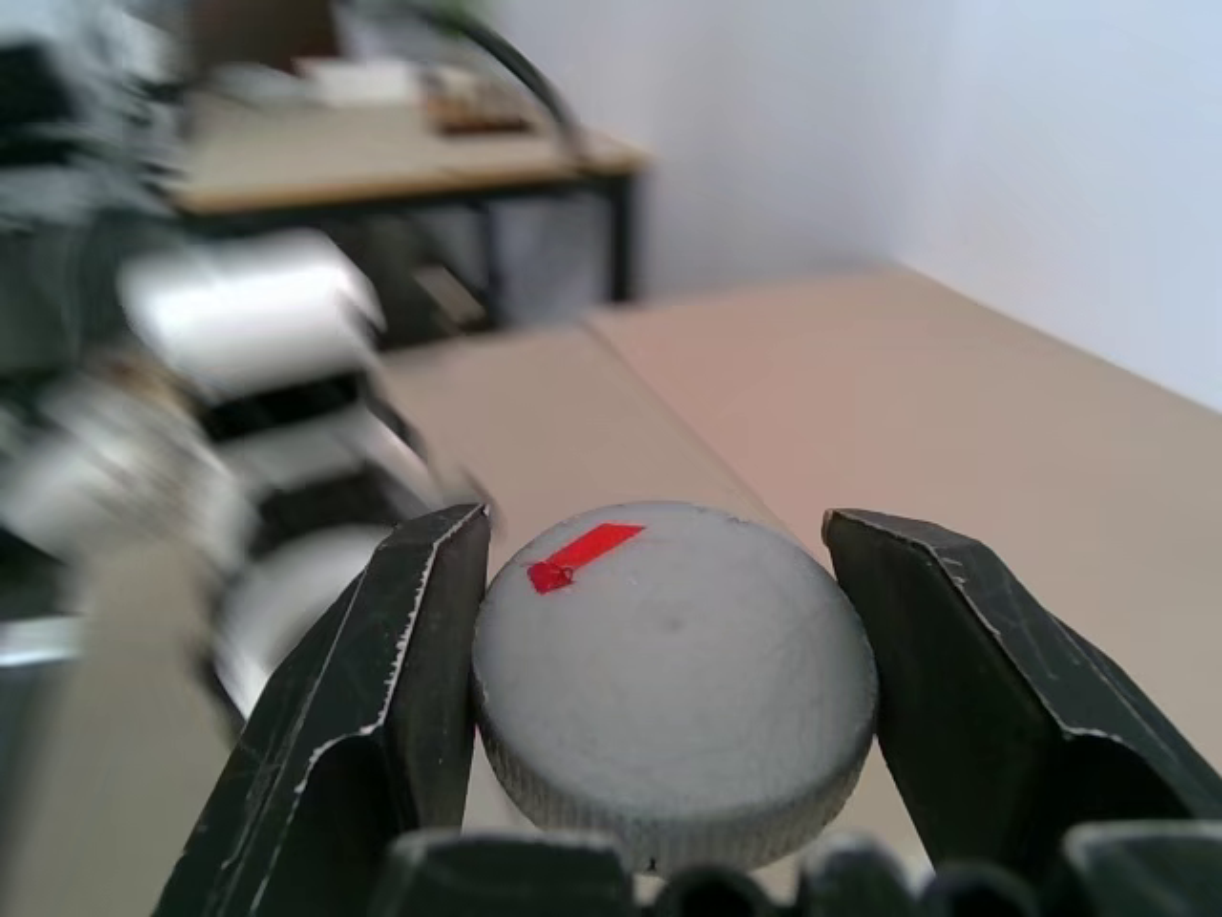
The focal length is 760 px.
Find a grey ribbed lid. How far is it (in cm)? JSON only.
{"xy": [676, 698], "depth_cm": 7.7}
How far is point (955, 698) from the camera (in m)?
0.069
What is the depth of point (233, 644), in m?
0.161
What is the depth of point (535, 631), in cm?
8.5
